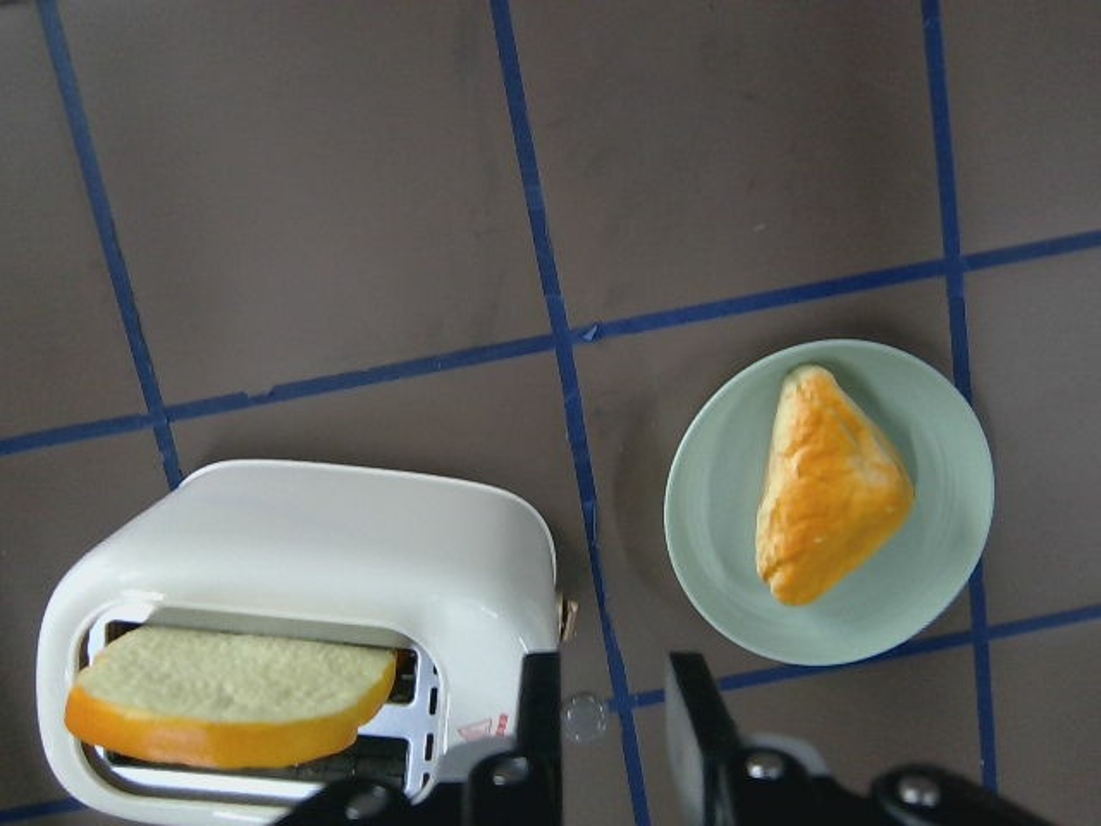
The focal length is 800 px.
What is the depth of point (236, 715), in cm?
27.1
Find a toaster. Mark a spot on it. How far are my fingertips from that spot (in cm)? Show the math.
Where the fingertips would meet: at (614, 706), depth ≈ 16.0 cm
Toaster: at (422, 567), depth ≈ 34.4 cm
Ahead = object depth − fingertip depth = 34.4 − 16.0 = 18.4 cm
Right of the fingertips ≈ -7.1 cm
Down from the fingertips ≈ 0.9 cm
Straight-line distance = √(ahead² + right² + down²) = √(18.4² + (-7.1)² + 0.9²) = 19.7 cm
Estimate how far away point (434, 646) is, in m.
0.336
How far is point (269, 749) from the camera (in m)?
0.269
